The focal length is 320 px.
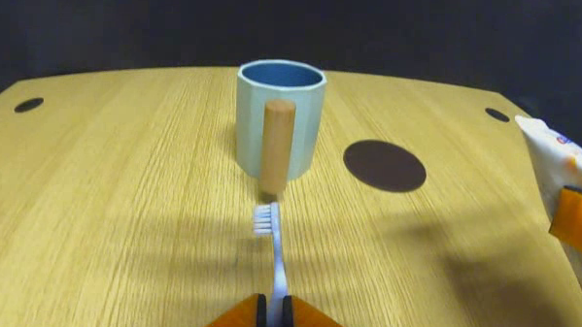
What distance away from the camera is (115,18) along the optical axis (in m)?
0.416

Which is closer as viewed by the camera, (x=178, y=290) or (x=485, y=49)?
(x=178, y=290)

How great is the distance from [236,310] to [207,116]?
0.307 metres

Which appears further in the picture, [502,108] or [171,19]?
[502,108]

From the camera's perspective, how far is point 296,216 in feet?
0.840

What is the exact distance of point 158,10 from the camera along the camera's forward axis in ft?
1.385

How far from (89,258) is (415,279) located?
25.0cm

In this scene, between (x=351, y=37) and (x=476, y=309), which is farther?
(x=351, y=37)

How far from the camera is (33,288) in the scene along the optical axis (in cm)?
15.2

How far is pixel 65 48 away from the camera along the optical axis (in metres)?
0.435

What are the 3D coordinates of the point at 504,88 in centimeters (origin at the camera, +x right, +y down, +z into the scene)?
(54.1, -21.3, 62.7)

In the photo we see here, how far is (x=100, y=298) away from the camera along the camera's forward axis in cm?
16.4

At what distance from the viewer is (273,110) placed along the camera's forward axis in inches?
8.23

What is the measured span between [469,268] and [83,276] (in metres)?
0.309

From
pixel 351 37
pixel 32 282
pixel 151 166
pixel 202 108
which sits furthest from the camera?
pixel 351 37

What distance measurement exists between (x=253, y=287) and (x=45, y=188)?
23.4 cm

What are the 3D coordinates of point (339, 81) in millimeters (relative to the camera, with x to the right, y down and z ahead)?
(86, -161, 520)

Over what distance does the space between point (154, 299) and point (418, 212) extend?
24.1 cm

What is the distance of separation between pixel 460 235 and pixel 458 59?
489 mm

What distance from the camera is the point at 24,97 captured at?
39.6cm

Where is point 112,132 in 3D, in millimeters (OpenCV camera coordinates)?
(-216, -44, 331)

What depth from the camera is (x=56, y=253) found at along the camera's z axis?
18.4cm

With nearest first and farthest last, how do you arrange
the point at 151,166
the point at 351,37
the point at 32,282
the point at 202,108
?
the point at 32,282, the point at 151,166, the point at 202,108, the point at 351,37
